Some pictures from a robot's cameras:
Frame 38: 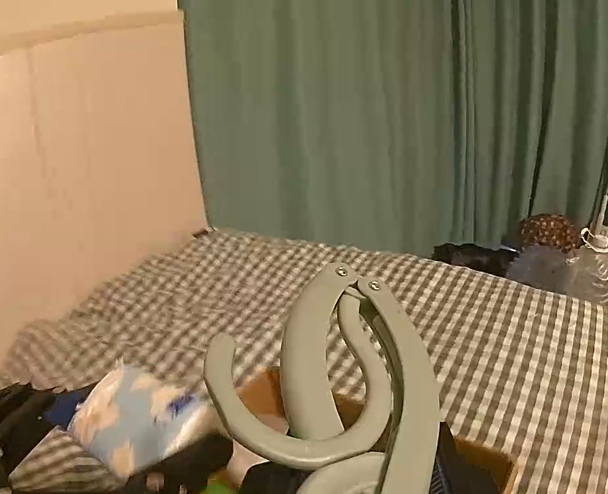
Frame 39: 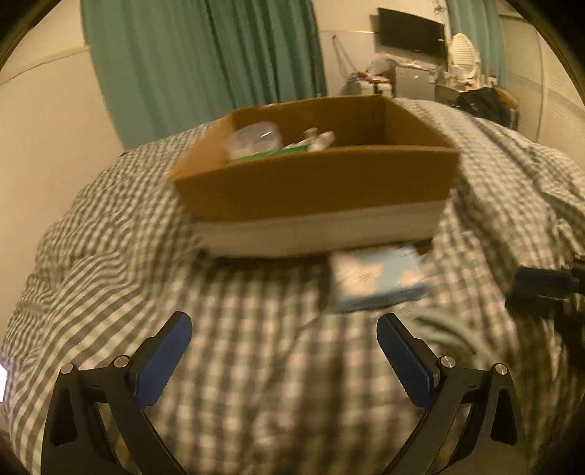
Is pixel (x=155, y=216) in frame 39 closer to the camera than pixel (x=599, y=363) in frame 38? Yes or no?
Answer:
yes
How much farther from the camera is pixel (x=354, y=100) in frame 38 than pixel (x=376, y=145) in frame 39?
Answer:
1046 mm
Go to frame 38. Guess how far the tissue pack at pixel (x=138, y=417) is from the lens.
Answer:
156 mm
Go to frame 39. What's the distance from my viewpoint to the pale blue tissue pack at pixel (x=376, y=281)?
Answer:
150 mm
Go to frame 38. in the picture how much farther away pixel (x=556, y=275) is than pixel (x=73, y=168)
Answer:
740 mm
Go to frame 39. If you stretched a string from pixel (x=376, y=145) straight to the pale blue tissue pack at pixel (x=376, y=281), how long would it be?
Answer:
219 mm
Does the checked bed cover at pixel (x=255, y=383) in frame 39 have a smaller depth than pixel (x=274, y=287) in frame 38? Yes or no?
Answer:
yes
